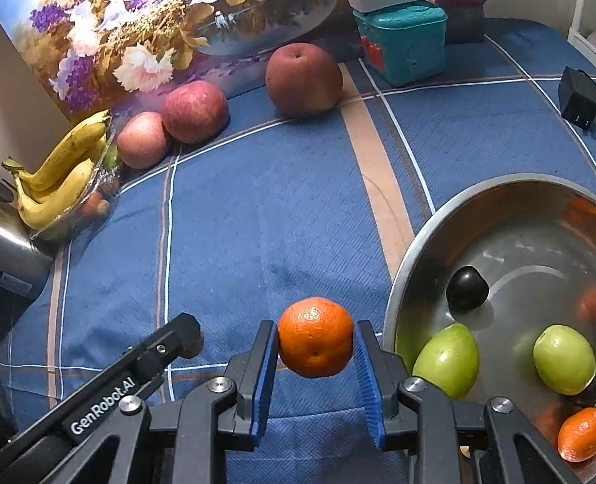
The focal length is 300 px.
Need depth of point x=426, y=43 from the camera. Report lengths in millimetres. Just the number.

227

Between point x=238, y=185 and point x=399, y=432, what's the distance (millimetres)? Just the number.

251

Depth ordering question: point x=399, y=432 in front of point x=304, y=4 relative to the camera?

yes

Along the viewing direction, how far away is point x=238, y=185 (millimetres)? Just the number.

276

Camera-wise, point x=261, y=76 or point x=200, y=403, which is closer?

point x=200, y=403

